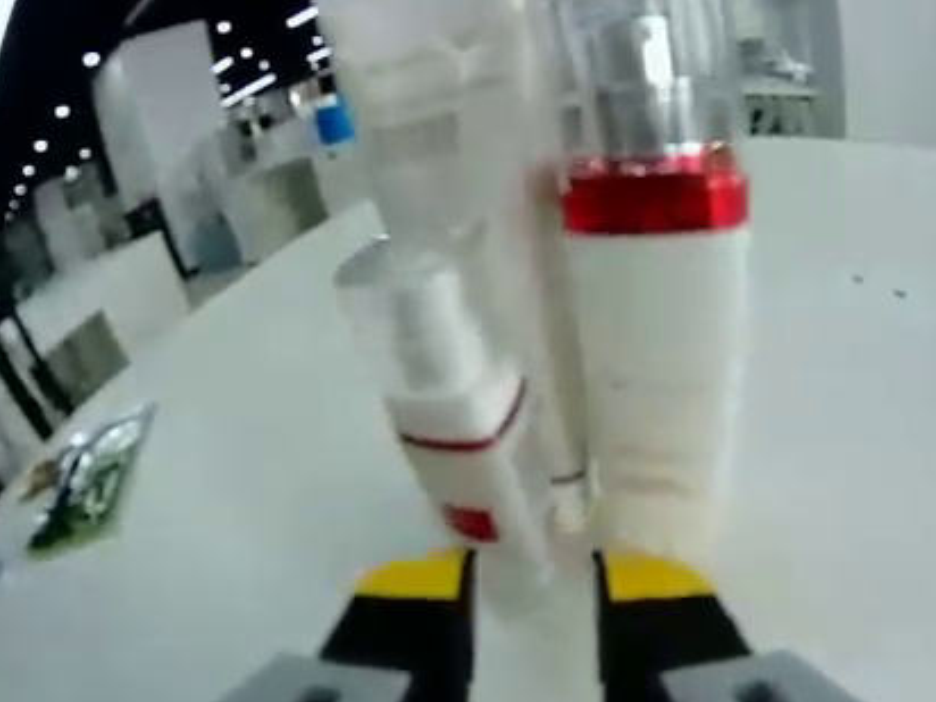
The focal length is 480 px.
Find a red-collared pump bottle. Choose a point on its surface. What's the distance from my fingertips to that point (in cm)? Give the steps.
Where the fingertips would meet: pixel (575, 534), depth ≈ 12.8 cm
Red-collared pump bottle: pixel (644, 53), depth ≈ 7.4 cm
Ahead = object depth − fingertip depth = 7.4 − 12.8 = -5.4 cm
Right of the fingertips ≈ 0.8 cm
Down from the fingertips ≈ -10.7 cm
Total distance = √(ahead² + right² + down²) = √((-5.4)² + 0.8² + (-10.7)²) = 12.0 cm
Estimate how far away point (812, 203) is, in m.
0.404
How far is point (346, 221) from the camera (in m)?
0.653
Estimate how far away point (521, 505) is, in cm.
11.4
